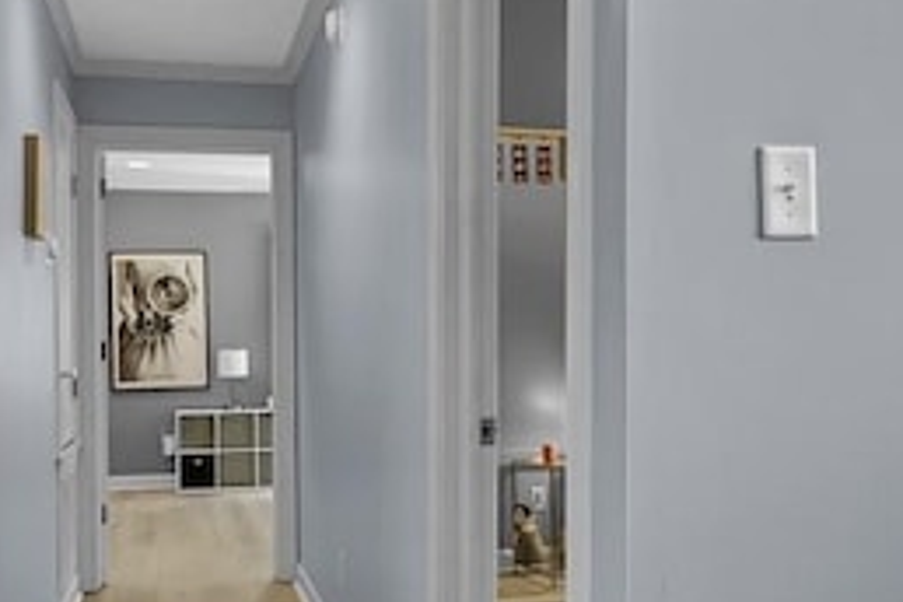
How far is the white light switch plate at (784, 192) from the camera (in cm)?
156.2
